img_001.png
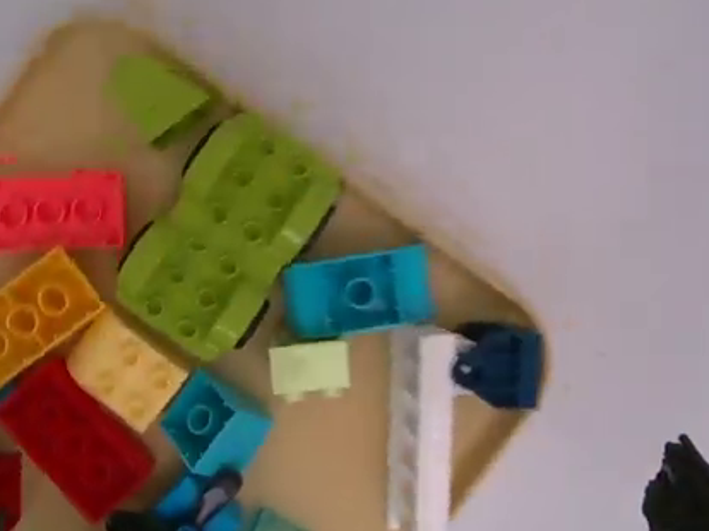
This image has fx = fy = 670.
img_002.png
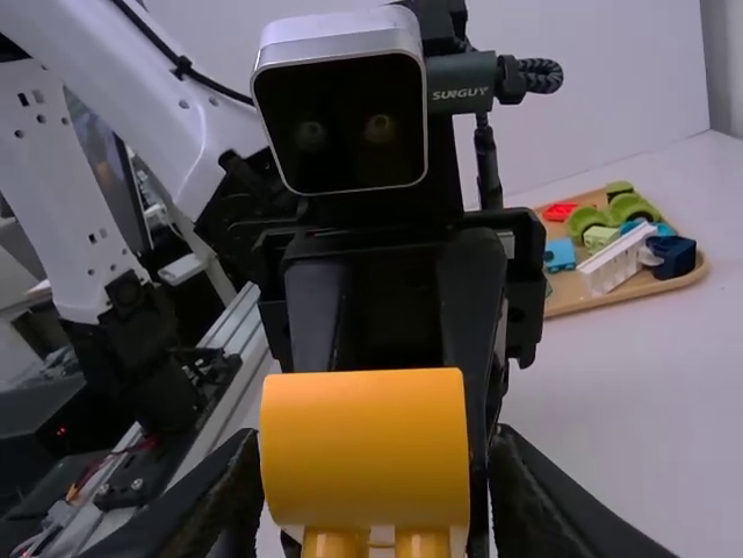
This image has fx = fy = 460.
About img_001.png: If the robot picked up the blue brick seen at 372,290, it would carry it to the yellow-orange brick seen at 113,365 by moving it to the left in the frame.
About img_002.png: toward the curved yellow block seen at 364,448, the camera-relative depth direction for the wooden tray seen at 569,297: closer
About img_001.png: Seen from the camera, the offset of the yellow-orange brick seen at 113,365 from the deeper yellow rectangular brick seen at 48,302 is 27 mm to the right, 27 mm down and 3 mm forward.
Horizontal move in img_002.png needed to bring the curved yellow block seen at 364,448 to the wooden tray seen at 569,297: right.
